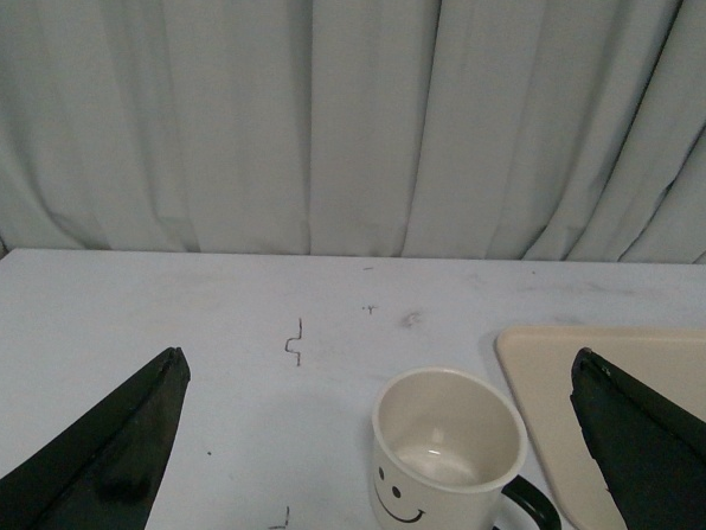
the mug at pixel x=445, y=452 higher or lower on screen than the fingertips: Lower.
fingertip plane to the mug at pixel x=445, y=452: 17 cm.
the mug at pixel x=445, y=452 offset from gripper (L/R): 9 cm right.
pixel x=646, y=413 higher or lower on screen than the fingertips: Lower.
